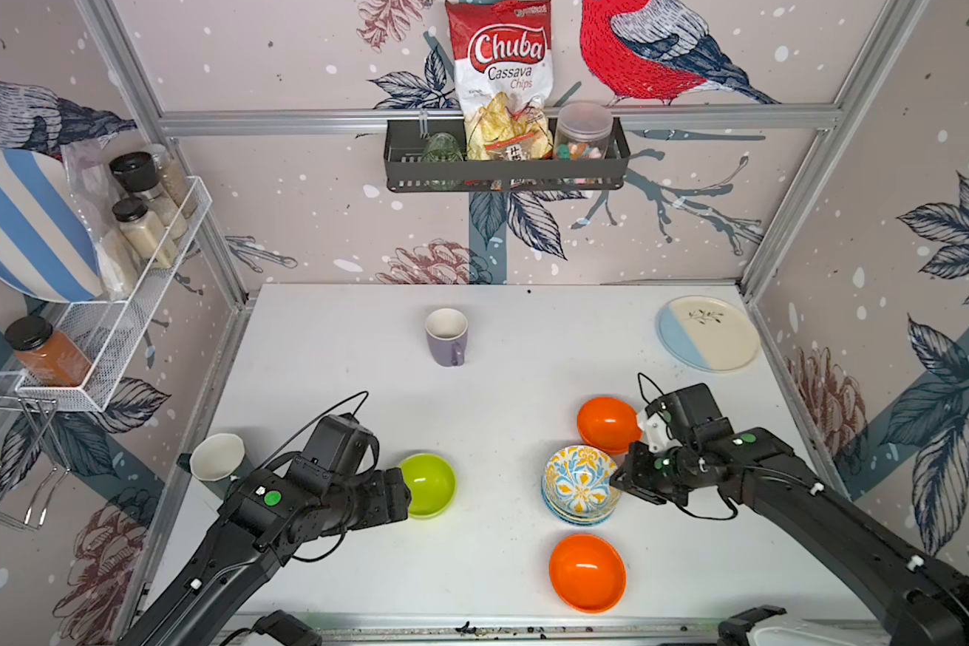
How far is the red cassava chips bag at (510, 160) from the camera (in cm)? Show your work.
Edge pixels: (468, 160), (551, 160)
Real size: about 14.2 cm
Size in the image = 551 - 468 = 83 px
Focal length: about 540 px
Distance = focal length * real size / size in the image = 540 * 14.2 / 83 = 92.4 cm
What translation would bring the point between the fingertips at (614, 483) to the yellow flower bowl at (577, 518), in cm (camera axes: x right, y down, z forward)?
-6.2, 4.8, -2.2
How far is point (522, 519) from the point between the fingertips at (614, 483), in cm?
16.7
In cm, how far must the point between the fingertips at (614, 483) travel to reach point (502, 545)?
20.6
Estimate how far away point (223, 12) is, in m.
0.837
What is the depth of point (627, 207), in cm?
115.6
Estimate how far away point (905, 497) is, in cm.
84.5
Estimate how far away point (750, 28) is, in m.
0.870
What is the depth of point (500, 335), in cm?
114.8
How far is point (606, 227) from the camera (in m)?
1.190
